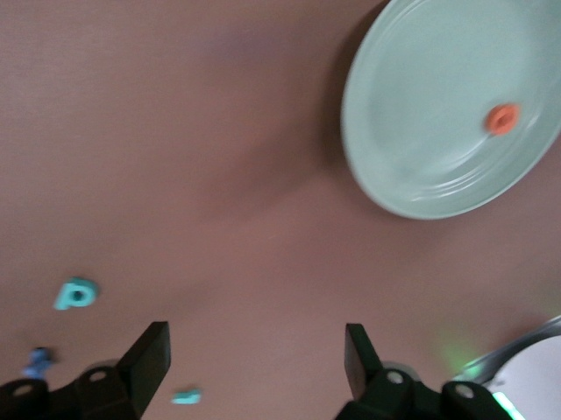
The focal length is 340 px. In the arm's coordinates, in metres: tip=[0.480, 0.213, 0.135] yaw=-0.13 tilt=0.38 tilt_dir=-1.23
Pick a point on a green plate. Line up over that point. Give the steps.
Green plate: pixel (438, 115)
Spot straight below the gripper: (238, 210)
Error right in the image ~ 0.170 m
Error up in the image ~ 0.075 m
Image right, in the arm's axes = (cos(yaw), sin(yaw)) = (cos(-0.13), sin(-0.13)) = (0.992, -0.130)
Image up, in the arm's axes = (-sin(yaw), cos(yaw)) = (0.130, 0.992)
Move = error right * image right + error up * image up = 0.170 * (0.992, -0.130) + 0.075 * (0.130, 0.992) = (0.178, 0.052) m
Target = tip + move = (0.480, 0.213) + (0.178, 0.052) = (0.658, 0.265) m
Length of the move = sqrt(0.178**2 + 0.052**2) = 0.185 m
Lined up before moving (within 0.02 m)? 0.185 >= 0.02, so no
